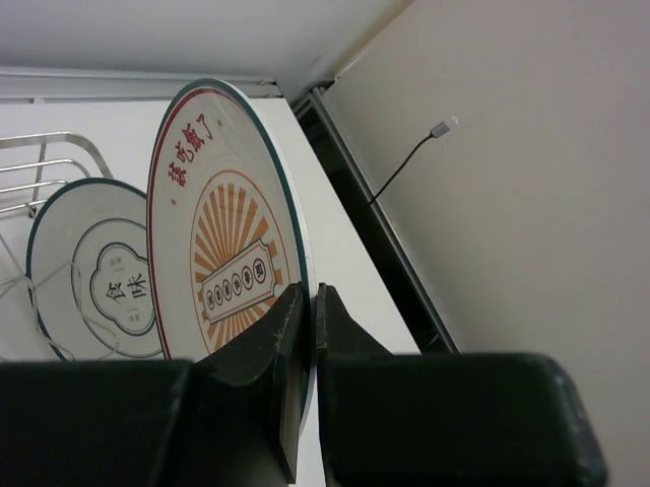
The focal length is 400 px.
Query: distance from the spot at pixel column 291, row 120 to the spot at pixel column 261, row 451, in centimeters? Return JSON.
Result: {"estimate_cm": 71.4}
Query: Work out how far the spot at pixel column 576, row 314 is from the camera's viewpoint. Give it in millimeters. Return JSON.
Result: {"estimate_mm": 747}
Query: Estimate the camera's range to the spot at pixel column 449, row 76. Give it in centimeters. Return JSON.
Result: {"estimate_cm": 76.8}
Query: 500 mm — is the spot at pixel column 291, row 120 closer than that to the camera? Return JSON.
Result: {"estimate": false}
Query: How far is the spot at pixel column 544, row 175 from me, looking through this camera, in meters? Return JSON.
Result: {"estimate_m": 0.716}
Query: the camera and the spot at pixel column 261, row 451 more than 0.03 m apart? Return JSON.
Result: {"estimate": true}
